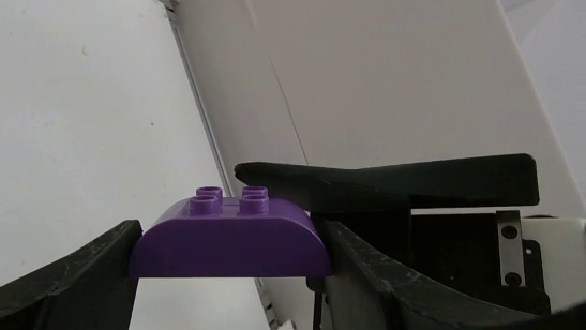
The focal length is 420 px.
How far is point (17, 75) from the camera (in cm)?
48.5
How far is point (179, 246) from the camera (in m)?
0.13
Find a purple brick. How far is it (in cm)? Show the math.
Location: (211, 236)
Edges: (146, 232), (315, 232)
Size in pixels = 315 - 146 = 169 px
Actual size ≈ 5.2 cm
Depth = focal length * actual size / size in pixels = 420 * 5.2 / 169 = 12.9 cm
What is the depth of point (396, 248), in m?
0.19
